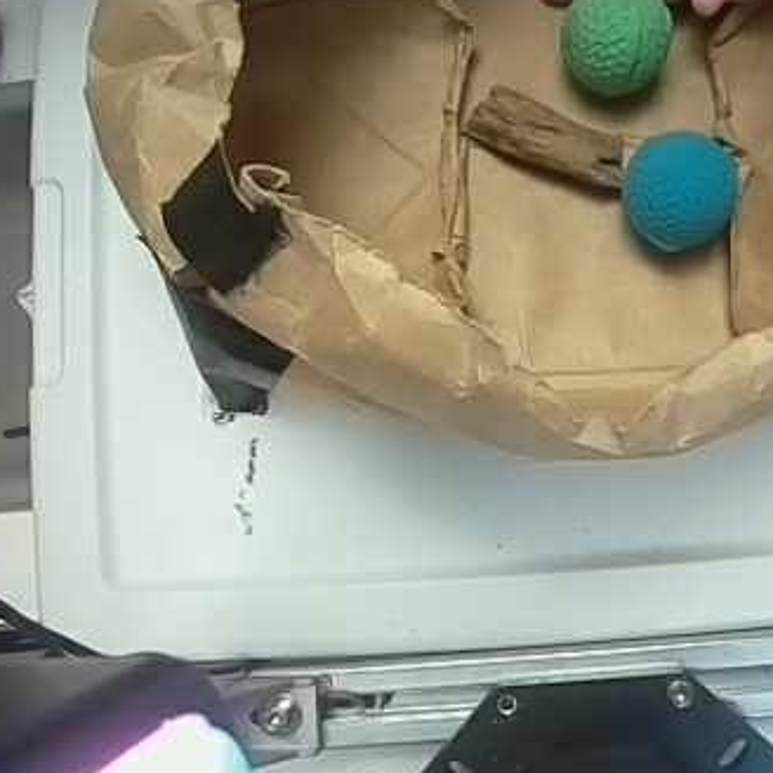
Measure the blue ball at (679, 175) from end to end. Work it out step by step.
Real size: about 4.0 cm
Edge pixels: (679, 133), (679, 250)
Size in pixels = 250 - 133 = 117 px
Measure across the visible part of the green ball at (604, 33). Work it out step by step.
Real size: about 3.7 cm
Edge pixels: (564, 20), (664, 53)
Size in pixels = sqrt((664 - 564)^2 + (53 - 20)^2) = 105 px
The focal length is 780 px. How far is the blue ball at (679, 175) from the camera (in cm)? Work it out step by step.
Depth = focal length * real size / size in pixels = 780 * 4.0 / 117 = 26.7 cm
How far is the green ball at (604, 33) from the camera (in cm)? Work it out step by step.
Depth = focal length * real size / size in pixels = 780 * 3.7 / 105 = 27.5 cm
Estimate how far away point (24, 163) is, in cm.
31.3
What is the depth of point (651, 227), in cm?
27.0
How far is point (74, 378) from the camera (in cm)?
29.6
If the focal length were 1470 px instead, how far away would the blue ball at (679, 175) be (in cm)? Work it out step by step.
Depth = focal length * real size / size in pixels = 1470 * 4.0 / 117 = 50.3 cm
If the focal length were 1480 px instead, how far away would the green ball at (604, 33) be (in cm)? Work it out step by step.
Depth = focal length * real size / size in pixels = 1480 * 3.7 / 105 = 52.2 cm
